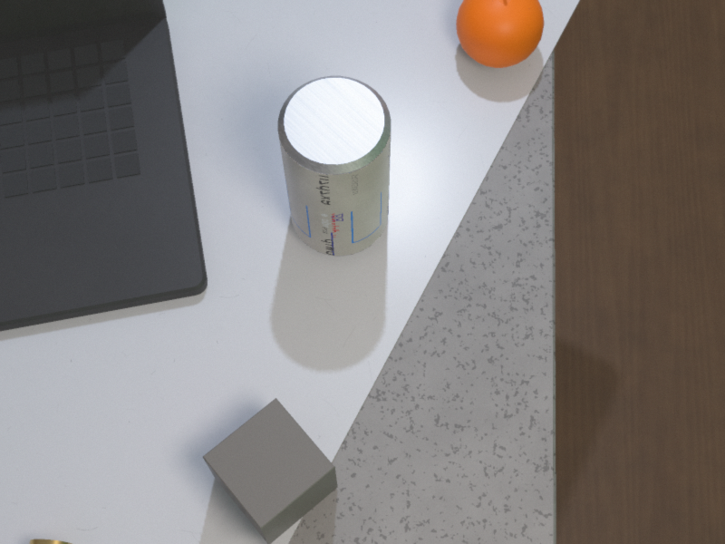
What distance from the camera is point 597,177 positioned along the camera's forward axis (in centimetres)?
146.9

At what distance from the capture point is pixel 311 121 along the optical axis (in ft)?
2.08

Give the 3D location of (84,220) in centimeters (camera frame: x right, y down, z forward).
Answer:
(-18.5, -3.4, 73.2)

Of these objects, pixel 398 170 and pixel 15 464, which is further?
pixel 398 170

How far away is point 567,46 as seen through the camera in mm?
1552

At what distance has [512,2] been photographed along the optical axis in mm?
746

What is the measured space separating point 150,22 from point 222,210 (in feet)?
0.52

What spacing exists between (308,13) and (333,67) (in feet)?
0.17

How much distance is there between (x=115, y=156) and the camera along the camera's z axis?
751mm

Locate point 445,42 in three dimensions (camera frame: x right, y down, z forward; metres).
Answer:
(0.060, -0.167, 0.801)

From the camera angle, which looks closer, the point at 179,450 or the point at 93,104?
the point at 179,450

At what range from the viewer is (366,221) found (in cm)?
69.4

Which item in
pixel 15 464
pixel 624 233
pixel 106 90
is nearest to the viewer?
pixel 15 464

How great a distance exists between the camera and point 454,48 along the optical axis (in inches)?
31.43

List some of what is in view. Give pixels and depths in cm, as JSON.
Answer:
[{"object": "can", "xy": [336, 163], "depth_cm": 62.3}]

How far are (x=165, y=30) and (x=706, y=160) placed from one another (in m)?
0.91

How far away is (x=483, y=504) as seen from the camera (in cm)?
66.9

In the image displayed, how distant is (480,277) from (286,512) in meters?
0.21
